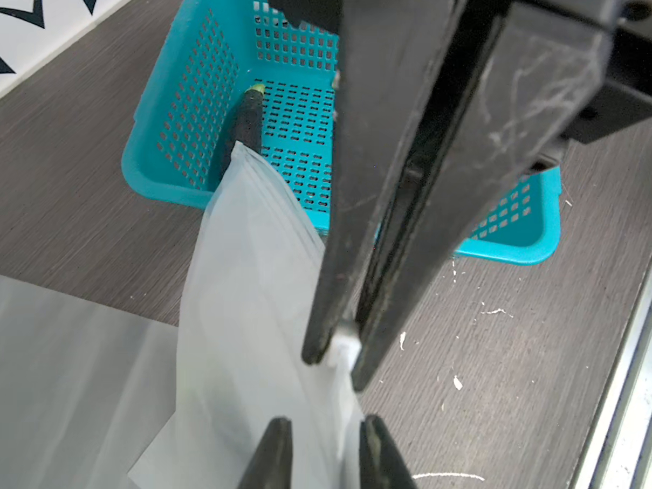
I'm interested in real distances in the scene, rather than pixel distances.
Q: How far is it from the spot at x=405, y=56 over to the spot at x=501, y=441? Reply in plain English.
A: Measured point to point, the spot at x=405, y=56 and the spot at x=501, y=441 are 35.1 cm apart.
Q: distance camera the spot at x=491, y=424
Reply in plain English.
A: The spot at x=491, y=424 appears at a camera distance of 33.0 cm.
Q: Can you tell how far the spot at x=405, y=56 is from the camera? Reply in plain English.
A: The distance between the lens and the spot at x=405, y=56 is 6.8 cm.
Q: Which sits in front relative to the camera, the spot at x=353, y=73 or the spot at x=127, y=362? Reply in plain English.
A: In the comparison between the spot at x=353, y=73 and the spot at x=127, y=362, the closer to the camera is the spot at x=353, y=73.
Q: depth check: the spot at x=24, y=222 vs the spot at x=519, y=229, which is farther
Reply in plain English.
A: Between the spot at x=519, y=229 and the spot at x=24, y=222, the one that lies farther from the camera is the spot at x=24, y=222.
Q: I want to know how far the spot at x=501, y=441 is from the camera. Reply in plain English.
A: Along the camera's viewing axis, the spot at x=501, y=441 is 32.5 cm out.
Q: how far between the spot at x=491, y=424 and the spot at x=353, y=73
Reply in plain English.
A: The spot at x=353, y=73 lies at a distance from the spot at x=491, y=424 of about 34.7 cm.
